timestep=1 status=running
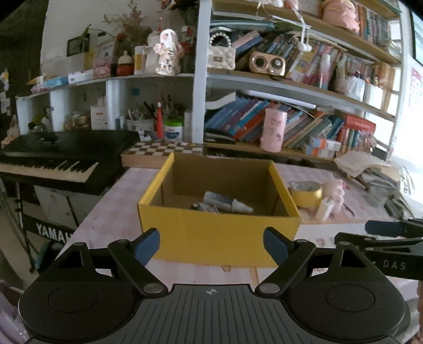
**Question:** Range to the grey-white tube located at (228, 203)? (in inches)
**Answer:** approximately 17.3 in

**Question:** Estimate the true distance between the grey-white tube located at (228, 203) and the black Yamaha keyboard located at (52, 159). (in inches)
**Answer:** approximately 27.6 in

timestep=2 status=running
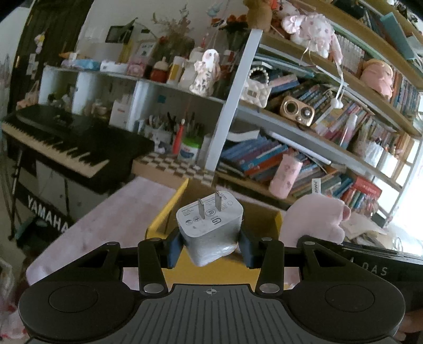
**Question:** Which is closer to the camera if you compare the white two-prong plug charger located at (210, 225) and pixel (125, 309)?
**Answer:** pixel (125, 309)

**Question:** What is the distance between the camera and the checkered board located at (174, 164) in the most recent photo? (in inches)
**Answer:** approximately 26.9 in

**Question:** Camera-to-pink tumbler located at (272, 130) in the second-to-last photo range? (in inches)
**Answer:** approximately 27.6 in

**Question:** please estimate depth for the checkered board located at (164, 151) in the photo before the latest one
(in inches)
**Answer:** approximately 25.2 in

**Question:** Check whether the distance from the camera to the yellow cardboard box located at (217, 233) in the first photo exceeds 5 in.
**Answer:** yes

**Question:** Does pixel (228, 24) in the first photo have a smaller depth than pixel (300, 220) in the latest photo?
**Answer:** no

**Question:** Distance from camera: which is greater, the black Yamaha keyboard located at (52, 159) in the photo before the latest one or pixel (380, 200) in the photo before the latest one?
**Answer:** the black Yamaha keyboard located at (52, 159) in the photo before the latest one

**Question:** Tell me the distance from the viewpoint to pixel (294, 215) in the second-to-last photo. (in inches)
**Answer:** approximately 10.9 in

